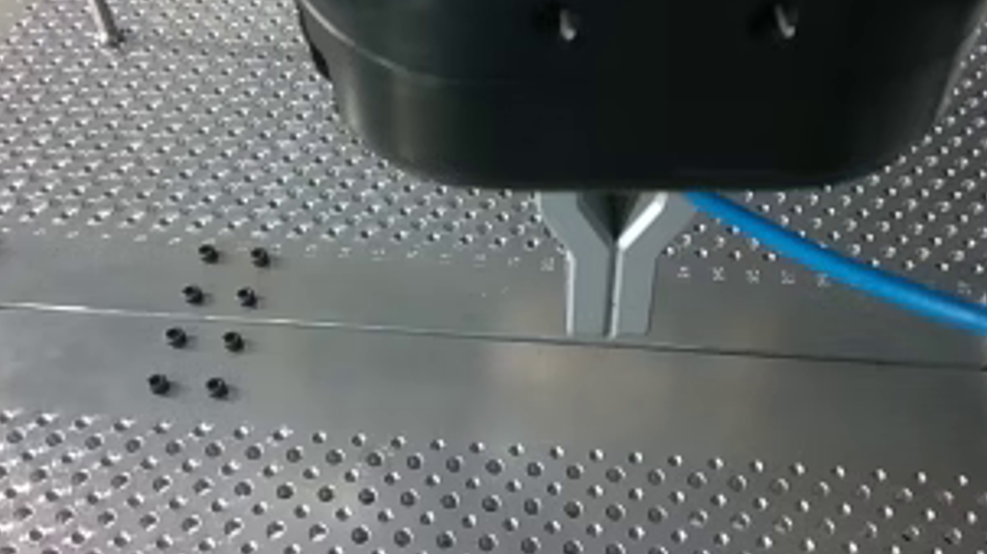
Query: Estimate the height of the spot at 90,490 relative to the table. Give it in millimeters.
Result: 0 millimetres.
